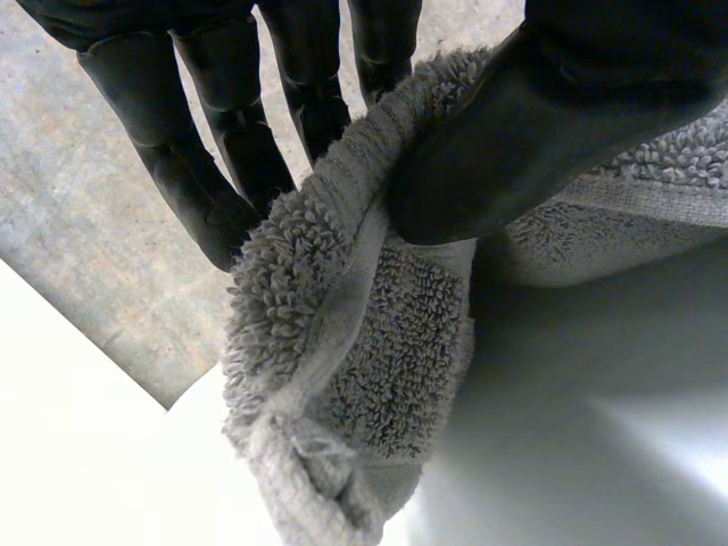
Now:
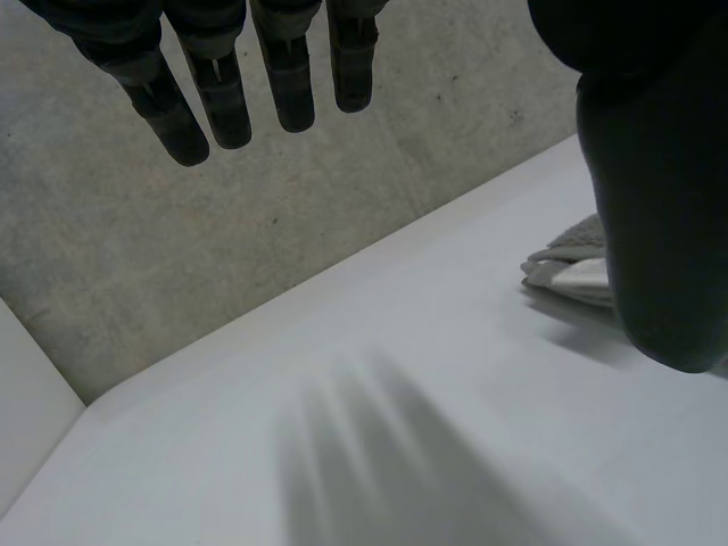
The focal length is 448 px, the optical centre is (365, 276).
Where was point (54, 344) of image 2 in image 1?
[129, 361]
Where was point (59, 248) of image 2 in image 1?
[116, 277]
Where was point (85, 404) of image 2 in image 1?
[167, 408]
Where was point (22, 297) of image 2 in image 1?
[95, 326]
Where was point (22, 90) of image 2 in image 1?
[56, 146]
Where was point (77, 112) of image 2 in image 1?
[105, 154]
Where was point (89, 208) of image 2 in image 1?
[133, 237]
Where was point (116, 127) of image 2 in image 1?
[140, 160]
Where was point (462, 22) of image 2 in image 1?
out of view
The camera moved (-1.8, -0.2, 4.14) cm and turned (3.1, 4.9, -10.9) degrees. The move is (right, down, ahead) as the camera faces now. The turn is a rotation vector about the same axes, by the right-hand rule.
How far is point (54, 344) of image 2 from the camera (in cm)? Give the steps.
In image 1: (129, 361)
Lens distortion: small
With the camera's turn undone = (129, 361) rotated by (-3.1, -4.9, 10.9) degrees = (60, 338)
Parallax in x = 60 − 54 = 6 px, too small to triangulate
Depth by eye ≈ 60.6 cm
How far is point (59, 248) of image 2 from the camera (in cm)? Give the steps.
In image 1: (116, 277)
Lens distortion: small
With the camera's turn undone = (116, 277) rotated by (-3.1, -4.9, 10.9) degrees = (66, 248)
Parallax in x = 66 − 59 = 7 px, too small to triangulate
Depth by eye ≈ 58.8 cm
